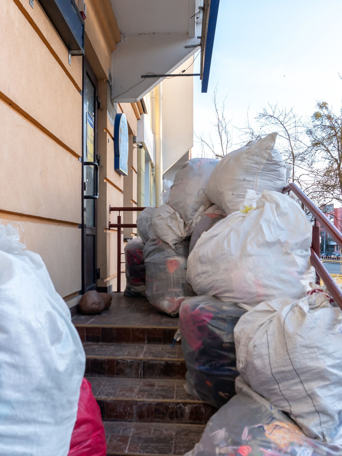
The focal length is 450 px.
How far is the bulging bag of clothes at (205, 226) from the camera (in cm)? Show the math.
Edges: (226, 214), (189, 251)
Physical size ≈ 38.7 cm
Size in pixels = sqrt((226 - 189)^2 + (251 - 214)^2) = 52 px
Depth = focal length * physical size / size in pixels = 450 * 38.7 / 52 = 334.9 cm
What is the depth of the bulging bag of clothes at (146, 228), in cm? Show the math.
Edges: (148, 206), (144, 244)
Physical size ≈ 35.9 cm
Size in pixels = sqrt((148 - 144)^2 + (244 - 206)^2) = 38 px
Depth = focal length * physical size / size in pixels = 450 * 35.9 / 38 = 425.1 cm
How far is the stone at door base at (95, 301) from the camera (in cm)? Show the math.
Edges: (78, 302), (111, 302)
Physical size ≈ 25.2 cm
Size in pixels = 111 - 78 = 33 px
Depth = focal length * physical size / size in pixels = 450 * 25.2 / 33 = 343.6 cm
